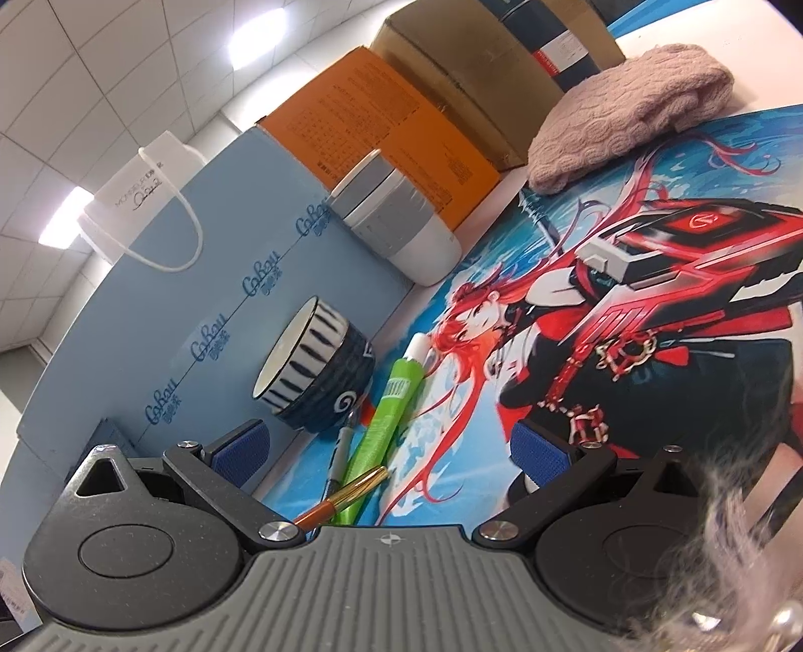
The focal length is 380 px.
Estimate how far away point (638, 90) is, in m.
0.210
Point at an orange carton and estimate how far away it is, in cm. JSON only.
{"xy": [358, 107], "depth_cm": 42.7}
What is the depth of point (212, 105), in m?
3.079
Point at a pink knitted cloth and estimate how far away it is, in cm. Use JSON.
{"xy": [623, 118], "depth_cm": 22.0}
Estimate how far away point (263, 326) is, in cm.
37.7
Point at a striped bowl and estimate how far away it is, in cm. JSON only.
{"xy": [316, 372], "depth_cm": 29.1}
